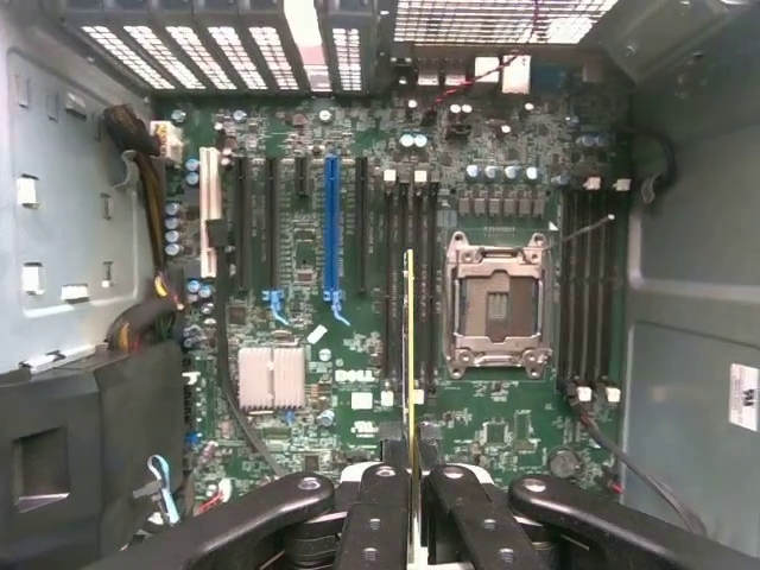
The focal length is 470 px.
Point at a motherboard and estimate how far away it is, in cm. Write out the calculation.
Position in the image: (463, 213)
Endpoints: (186, 286), (623, 276)
Size in the image = sqrt((623 - 186)^2 + (286 - 276)^2) = 437 px
Real size ≈ 30.8 cm
Distance from the camera = focal length * real size / size in the image = 470 * 30.8 / 437 = 33.1 cm
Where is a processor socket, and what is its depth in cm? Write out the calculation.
Position in the image: (494, 284)
Endpoints: (495, 245), (497, 365)
Size in the image = sqrt((497 - 495)^2 + (365 - 245)^2) = 120 px
Real size ≈ 8.5 cm
Distance from the camera = focal length * real size / size in the image = 470 * 8.5 / 120 = 33.3 cm
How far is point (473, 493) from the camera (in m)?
0.098
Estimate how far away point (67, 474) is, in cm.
20.7
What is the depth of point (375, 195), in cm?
32.7
